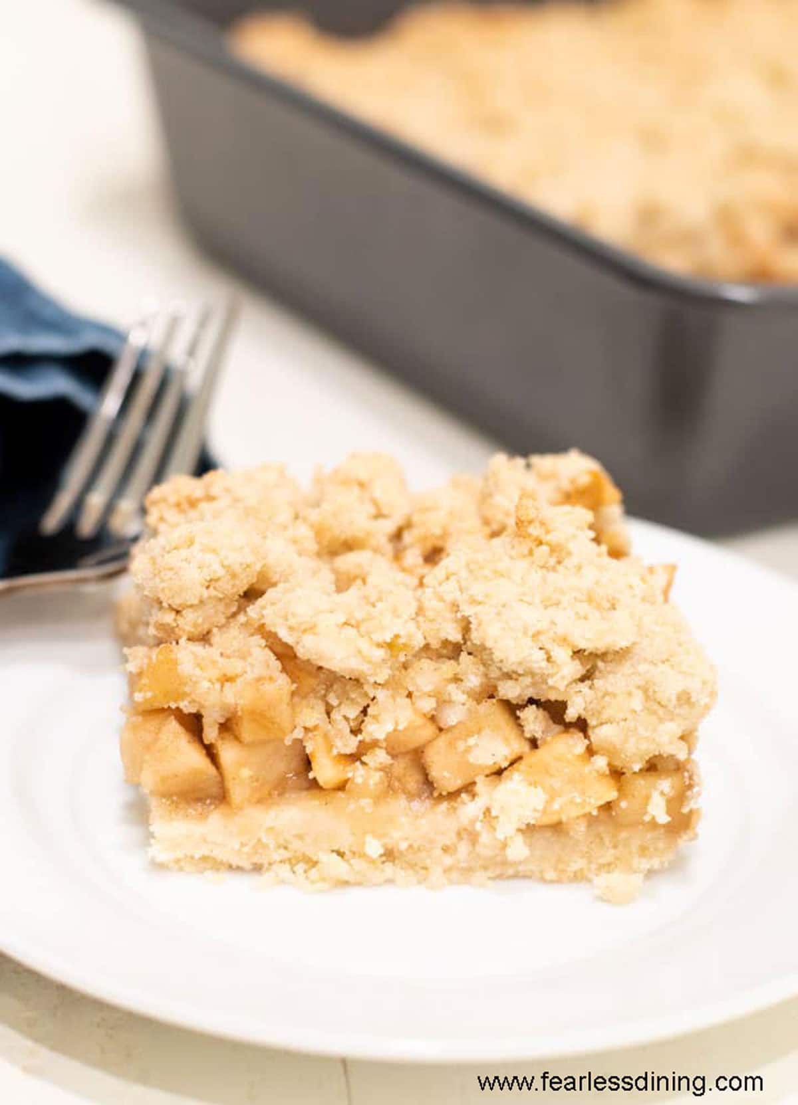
Compute the real length of the shortbread crust base at <402, 840>. (Unit: metres) Roughly is fine. Digits only. 0.07
Say the depth of the apple crumble bar slice at <408, 676>. (Unit: metres) Roughly is fine. Digits only. 0.31
Estimate depth: the apple chunk at <562, 779>. (Unit: metres) Roughly is fine. Digits only. 0.31
